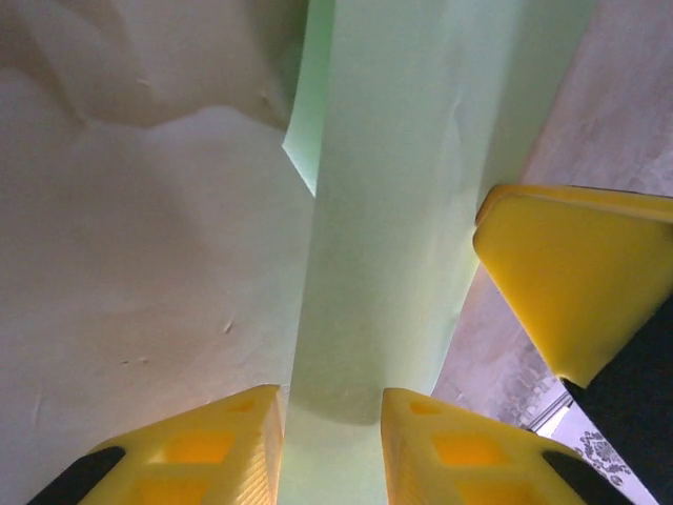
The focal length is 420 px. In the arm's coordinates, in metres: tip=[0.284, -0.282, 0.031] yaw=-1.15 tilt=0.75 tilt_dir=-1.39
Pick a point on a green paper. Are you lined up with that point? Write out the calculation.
Green paper: at (440, 88)
Spot straight below the gripper: (291, 366)
Error right in the image ≈ 0.041 m
Error up in the image ≈ 0.060 m
Image right, in the arm's axes = (cos(yaw), sin(yaw)) = (cos(-1.15), sin(-1.15)) = (0.408, -0.913)
Image up, in the arm's axes = (-sin(yaw), cos(yaw)) = (0.913, 0.408)
Move = error right × image right + error up × image up = 0.041 × (0.408, -0.913) + 0.060 × (0.913, 0.408) = (0.072, -0.013) m
Goal = tip + move = (0.284, -0.282) + (0.072, -0.013) = (0.356, -0.295) m
Length of the move = √(0.072² + (-0.013)²) = 0.073 m
Lined up (within 0.02 m)? 0.073 ≥ 0.02, so no
